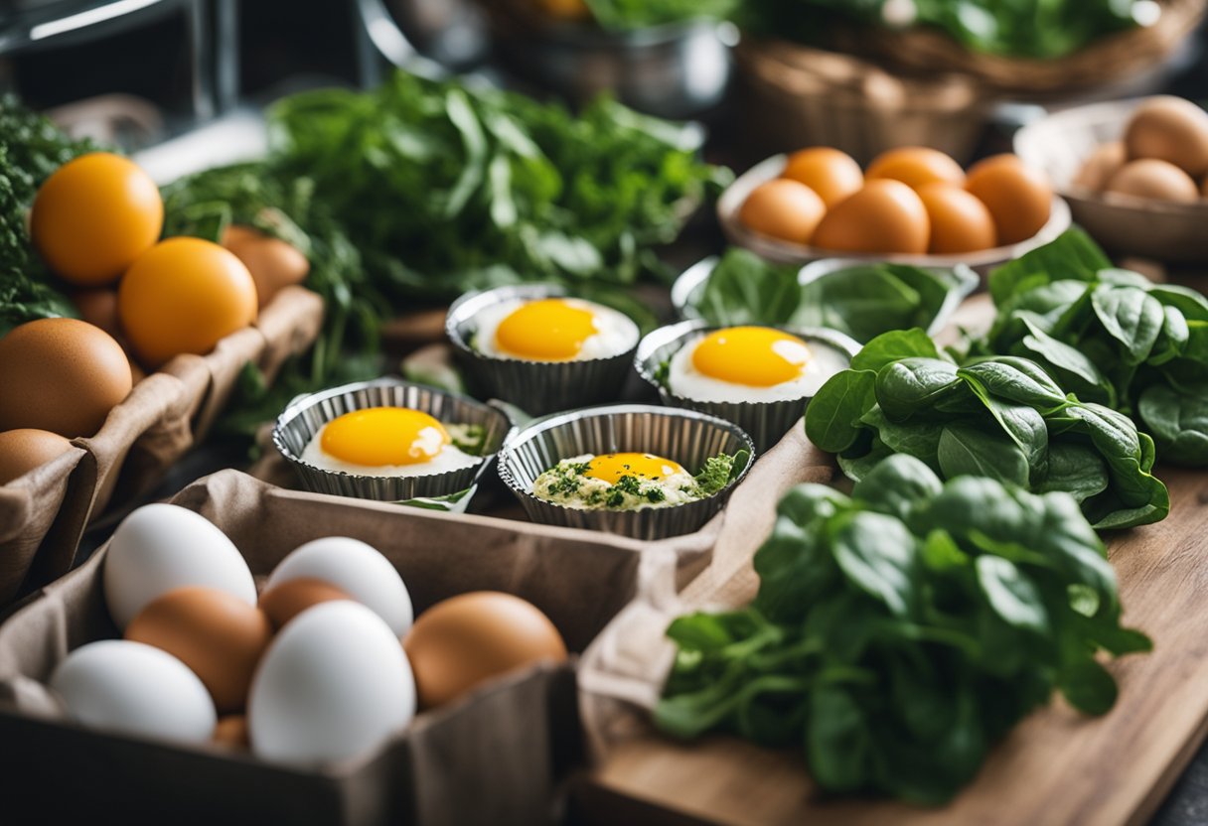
How long would the stainless steel bowl seen at <815, 272> be if I held it up to a ruler? Round it.
Roughly 14 cm

How long would the metal muffin tin cup seen at <620, 439> be if I held it up to a ruler? Round it.
Roughly 10 cm

Now determine: the stainless steel bowl seen at <815, 272> or the bunch of spinach seen at <905, 629>, which is farther from the camera?
The stainless steel bowl

How much distance separates the camera from the metal muffin tin cup seen at <620, 439>? Round it.
Roughly 72 cm

